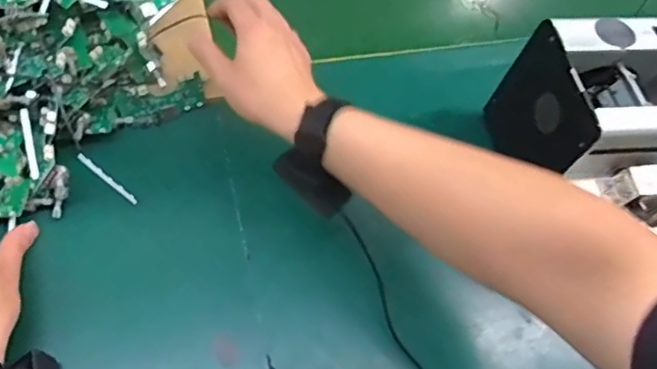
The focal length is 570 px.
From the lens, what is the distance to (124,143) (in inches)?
21.13

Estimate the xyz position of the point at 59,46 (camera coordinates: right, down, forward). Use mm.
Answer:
(-258, -132, 521)

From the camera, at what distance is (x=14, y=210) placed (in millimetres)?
468

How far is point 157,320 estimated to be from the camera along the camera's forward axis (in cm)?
47.2

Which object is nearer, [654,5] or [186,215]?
[186,215]

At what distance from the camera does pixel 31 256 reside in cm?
47.1

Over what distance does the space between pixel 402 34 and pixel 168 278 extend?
17.79 inches

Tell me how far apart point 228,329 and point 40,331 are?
5.92 inches

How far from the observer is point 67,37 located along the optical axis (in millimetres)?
519

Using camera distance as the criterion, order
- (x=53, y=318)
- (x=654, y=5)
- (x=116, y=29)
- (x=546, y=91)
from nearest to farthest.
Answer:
1. (x=53, y=318)
2. (x=546, y=91)
3. (x=116, y=29)
4. (x=654, y=5)

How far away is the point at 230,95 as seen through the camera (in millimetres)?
469

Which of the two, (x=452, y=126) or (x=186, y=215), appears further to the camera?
(x=452, y=126)

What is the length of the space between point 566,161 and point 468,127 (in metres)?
0.14

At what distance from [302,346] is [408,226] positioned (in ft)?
0.45

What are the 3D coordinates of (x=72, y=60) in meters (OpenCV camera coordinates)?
(-0.240, -0.116, 0.511)

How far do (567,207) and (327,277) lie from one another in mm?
214

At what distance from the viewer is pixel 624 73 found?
516mm

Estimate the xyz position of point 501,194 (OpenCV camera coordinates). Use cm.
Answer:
(11.4, 0.6, 39.3)

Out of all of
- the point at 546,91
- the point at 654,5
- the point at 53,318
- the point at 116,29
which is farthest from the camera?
the point at 654,5

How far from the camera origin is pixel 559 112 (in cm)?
50.0

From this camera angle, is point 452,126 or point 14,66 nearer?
point 14,66

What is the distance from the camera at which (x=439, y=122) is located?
61.9 cm

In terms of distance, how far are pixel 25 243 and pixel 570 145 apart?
46.1 centimetres
